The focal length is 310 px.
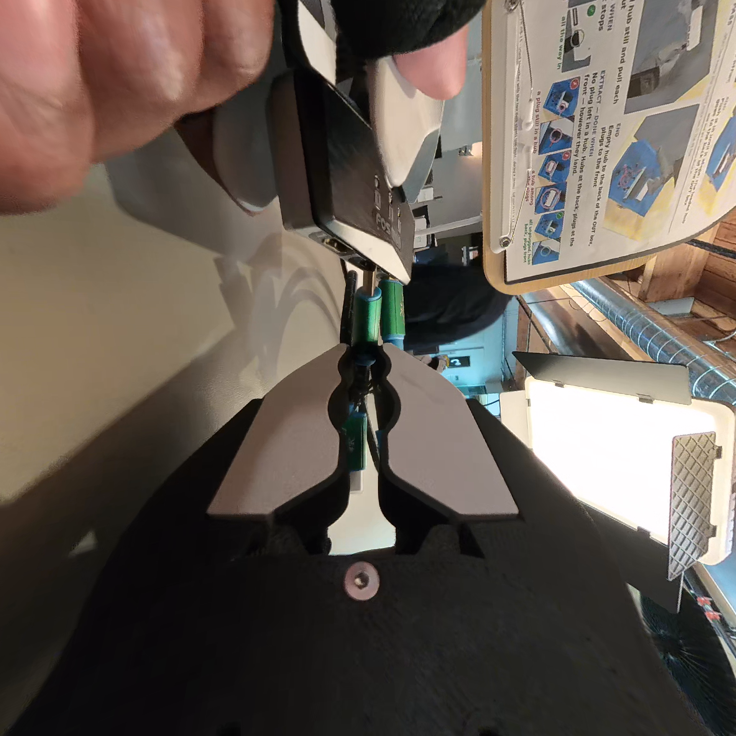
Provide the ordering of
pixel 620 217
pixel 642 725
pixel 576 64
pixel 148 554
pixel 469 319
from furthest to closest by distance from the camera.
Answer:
pixel 469 319
pixel 620 217
pixel 576 64
pixel 148 554
pixel 642 725

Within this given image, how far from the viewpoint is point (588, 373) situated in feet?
1.47

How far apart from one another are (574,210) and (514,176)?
0.272ft

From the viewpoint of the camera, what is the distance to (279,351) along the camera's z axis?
0.17m

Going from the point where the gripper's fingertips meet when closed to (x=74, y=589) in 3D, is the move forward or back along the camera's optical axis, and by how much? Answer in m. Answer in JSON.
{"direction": "back", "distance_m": 0.073}

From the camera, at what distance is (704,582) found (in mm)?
2332

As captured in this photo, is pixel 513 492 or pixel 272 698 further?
pixel 513 492

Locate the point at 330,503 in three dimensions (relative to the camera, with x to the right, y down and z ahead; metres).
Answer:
(-0.009, 0.032, 0.072)

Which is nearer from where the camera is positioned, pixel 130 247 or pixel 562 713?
pixel 562 713

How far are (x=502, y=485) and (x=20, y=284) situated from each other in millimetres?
114

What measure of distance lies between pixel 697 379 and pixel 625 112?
7.603 ft

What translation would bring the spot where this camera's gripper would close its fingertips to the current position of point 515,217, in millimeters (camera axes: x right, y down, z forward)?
(168, -163, 207)

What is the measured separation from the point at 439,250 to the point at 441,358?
1.50 meters

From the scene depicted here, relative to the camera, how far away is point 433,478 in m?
0.07

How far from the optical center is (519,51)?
27.9cm

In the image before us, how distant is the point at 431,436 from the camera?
3.24 inches

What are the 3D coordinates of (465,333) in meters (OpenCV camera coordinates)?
(0.412, -0.146, 1.303)

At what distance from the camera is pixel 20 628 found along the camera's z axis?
0.06 metres

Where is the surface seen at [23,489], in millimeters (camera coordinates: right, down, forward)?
(-72, 25, 64)

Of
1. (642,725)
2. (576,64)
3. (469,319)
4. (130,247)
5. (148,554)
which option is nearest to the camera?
(642,725)

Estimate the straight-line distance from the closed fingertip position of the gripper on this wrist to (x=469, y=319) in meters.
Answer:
1.20

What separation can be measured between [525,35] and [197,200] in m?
0.33

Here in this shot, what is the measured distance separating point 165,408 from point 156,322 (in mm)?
27

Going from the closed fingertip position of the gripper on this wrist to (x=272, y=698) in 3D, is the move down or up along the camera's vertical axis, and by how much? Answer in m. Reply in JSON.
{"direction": "down", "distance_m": 0.050}

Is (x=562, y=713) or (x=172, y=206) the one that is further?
(x=172, y=206)

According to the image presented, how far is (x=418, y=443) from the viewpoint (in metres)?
0.08

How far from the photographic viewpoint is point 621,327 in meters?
2.60
